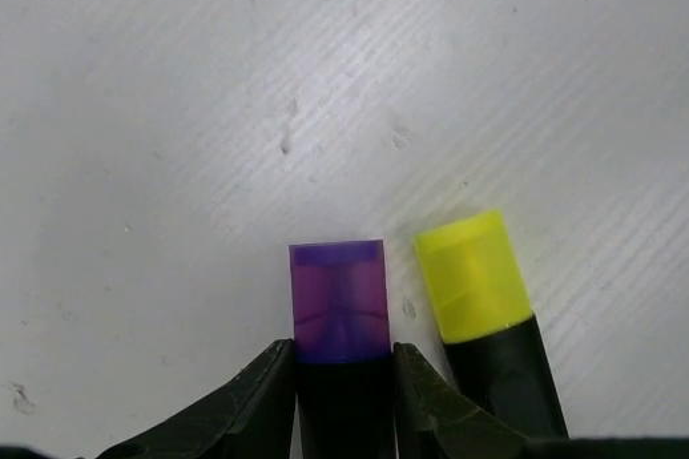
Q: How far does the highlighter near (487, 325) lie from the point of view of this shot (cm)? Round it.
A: 14 cm
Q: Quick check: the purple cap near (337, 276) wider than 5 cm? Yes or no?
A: No
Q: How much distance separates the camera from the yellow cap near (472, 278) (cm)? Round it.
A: 14 cm
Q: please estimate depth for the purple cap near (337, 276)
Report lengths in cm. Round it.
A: 14 cm
